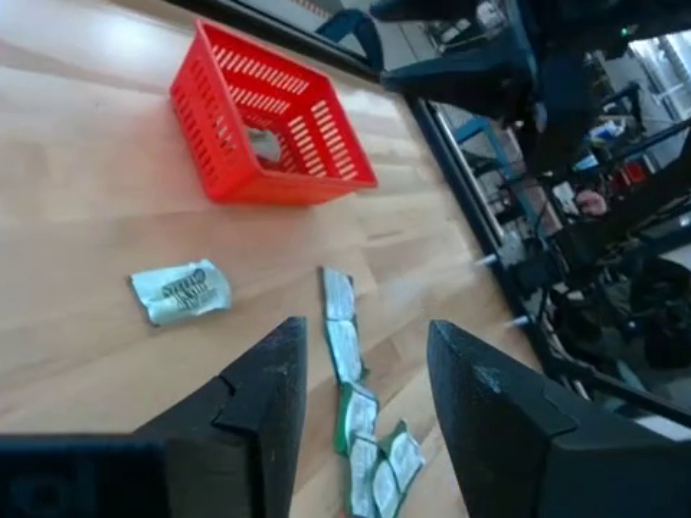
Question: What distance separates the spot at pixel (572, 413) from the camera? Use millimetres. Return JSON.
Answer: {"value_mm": 65}

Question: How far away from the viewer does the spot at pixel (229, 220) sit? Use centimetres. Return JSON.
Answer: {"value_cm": 31.4}

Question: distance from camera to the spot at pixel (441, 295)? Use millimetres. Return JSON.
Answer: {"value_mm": 542}

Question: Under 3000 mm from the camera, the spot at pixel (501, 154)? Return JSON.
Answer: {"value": true}

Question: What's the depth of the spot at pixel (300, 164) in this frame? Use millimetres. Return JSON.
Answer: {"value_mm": 410}

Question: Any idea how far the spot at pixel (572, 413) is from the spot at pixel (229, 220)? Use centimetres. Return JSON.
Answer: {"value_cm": 27.6}

